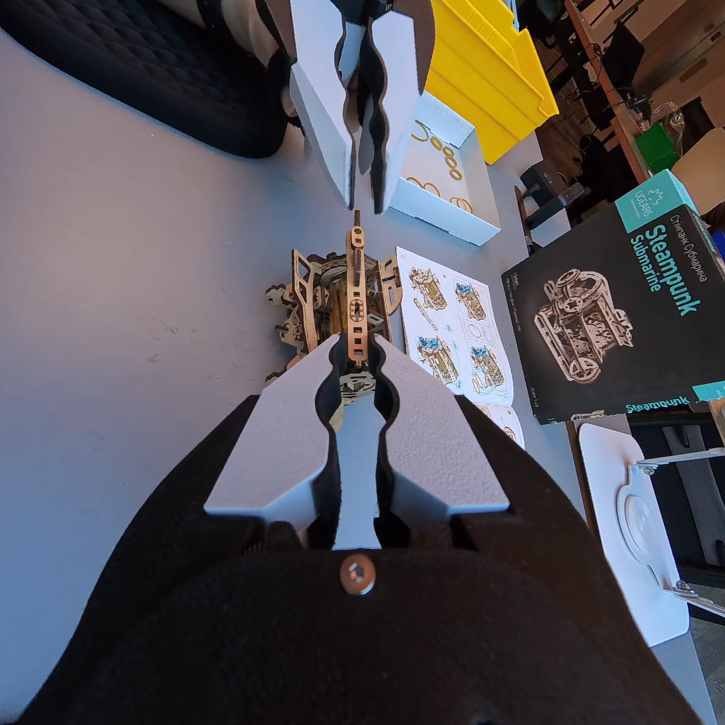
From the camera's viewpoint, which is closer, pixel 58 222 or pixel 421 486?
pixel 421 486

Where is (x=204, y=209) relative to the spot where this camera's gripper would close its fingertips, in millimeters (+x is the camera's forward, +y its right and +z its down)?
(65, -112, -97)

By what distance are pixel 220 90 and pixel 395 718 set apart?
340 mm

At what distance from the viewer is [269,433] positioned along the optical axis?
82mm

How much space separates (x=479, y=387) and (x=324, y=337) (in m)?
0.188

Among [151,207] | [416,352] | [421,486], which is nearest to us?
[421,486]

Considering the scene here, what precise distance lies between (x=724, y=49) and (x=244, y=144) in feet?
24.267

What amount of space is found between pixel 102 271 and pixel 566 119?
5290 millimetres

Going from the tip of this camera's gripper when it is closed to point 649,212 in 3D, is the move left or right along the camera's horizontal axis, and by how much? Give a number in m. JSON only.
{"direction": "right", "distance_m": 0.258}

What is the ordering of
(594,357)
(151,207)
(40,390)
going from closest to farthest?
(40,390)
(151,207)
(594,357)

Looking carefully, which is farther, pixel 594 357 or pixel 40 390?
pixel 594 357

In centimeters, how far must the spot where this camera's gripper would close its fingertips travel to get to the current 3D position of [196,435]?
10.9

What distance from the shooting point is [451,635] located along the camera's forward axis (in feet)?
0.143

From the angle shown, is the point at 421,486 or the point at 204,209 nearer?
the point at 421,486

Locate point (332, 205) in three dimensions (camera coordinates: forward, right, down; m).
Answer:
(0.285, -0.028, -0.147)

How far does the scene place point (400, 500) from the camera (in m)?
0.071

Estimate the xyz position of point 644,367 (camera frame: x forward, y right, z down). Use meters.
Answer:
(0.262, 0.242, 0.004)

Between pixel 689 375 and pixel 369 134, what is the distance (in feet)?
0.968

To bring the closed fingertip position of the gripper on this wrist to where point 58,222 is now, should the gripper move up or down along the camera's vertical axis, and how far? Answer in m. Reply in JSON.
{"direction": "up", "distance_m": 0.065}

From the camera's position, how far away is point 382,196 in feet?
0.517

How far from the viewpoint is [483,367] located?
1.028 feet

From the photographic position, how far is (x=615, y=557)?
33.0 cm

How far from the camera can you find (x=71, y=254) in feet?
0.554

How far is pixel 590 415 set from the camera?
11.68 inches

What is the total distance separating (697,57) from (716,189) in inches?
209.19

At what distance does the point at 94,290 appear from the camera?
169 millimetres

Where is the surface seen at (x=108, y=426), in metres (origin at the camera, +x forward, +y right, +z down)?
(0.154, -0.129, 0.032)
